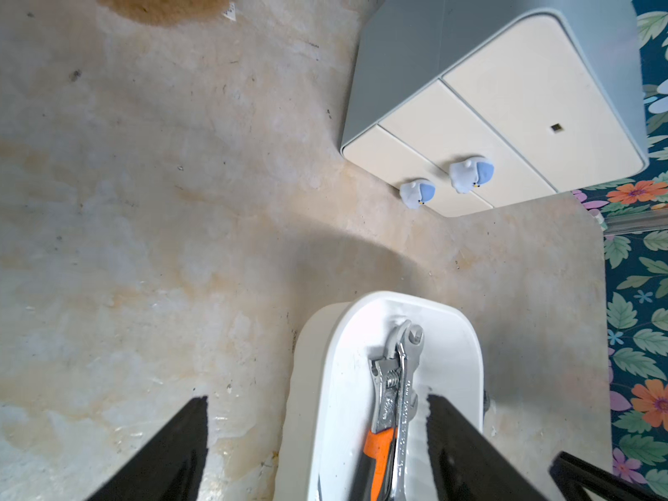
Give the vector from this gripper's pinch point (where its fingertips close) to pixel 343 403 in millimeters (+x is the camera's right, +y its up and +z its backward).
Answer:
(11, -69, -140)

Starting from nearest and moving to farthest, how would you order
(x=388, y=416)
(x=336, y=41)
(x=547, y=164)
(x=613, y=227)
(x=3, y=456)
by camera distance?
(x=3, y=456)
(x=547, y=164)
(x=388, y=416)
(x=336, y=41)
(x=613, y=227)

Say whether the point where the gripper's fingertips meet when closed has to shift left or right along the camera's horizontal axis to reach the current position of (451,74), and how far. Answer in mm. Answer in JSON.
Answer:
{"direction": "right", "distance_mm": 72}

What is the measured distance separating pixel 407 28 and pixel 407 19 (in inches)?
0.39

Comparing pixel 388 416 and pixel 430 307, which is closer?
pixel 430 307

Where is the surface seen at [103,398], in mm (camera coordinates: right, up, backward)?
(-129, -78, -151)

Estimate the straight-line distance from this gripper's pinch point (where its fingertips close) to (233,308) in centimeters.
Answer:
12.1

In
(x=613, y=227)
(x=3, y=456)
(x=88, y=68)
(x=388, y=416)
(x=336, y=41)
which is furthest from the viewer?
(x=613, y=227)

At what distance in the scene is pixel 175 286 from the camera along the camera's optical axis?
0.18m

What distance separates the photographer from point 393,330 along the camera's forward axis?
26.5 centimetres

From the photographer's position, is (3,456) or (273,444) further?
(273,444)

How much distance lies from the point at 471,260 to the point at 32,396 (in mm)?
410

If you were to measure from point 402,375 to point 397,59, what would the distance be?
0.793ft

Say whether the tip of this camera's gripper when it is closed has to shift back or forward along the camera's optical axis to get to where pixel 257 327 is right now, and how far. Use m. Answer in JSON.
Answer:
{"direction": "forward", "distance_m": 0.108}

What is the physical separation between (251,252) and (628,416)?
88.9cm

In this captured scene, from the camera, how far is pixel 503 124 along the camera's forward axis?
0.634 ft

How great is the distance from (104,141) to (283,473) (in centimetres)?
22.5

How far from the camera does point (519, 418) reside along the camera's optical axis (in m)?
0.40

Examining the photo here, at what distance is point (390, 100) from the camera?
205 mm

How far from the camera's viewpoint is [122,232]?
163 mm

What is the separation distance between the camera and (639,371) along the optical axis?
0.64m

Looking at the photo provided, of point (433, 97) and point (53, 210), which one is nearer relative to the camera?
point (53, 210)

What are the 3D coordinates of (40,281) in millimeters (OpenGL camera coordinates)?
(-155, -15, -141)

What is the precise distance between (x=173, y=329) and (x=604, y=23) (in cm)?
30.7

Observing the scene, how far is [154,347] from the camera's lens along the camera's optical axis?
16.6 centimetres

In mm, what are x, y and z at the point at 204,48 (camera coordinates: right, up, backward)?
(-95, 137, -201)

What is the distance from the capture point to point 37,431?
13.5cm
